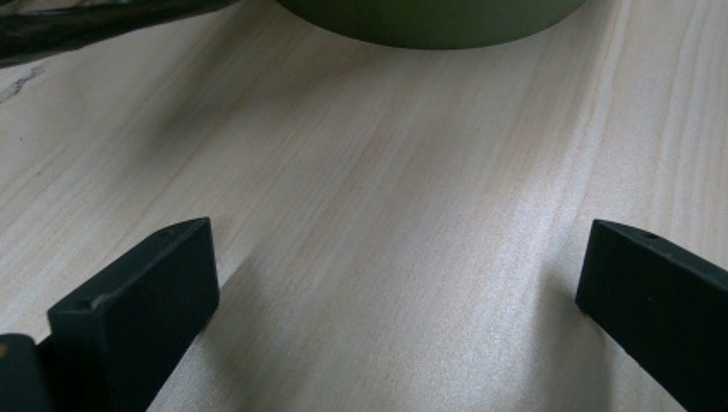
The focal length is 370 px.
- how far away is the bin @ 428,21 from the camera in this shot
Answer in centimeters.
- 12.5 centimeters
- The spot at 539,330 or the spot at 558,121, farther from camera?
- The spot at 558,121
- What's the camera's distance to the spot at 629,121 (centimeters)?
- 12.4 centimeters
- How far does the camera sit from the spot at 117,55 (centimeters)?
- 13.7 centimeters
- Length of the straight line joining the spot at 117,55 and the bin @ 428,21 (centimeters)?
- 11.4 centimeters
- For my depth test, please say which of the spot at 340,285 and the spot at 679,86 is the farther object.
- The spot at 679,86
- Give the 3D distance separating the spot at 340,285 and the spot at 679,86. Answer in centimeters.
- 13.7 centimeters
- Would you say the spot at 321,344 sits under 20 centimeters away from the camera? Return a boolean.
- True
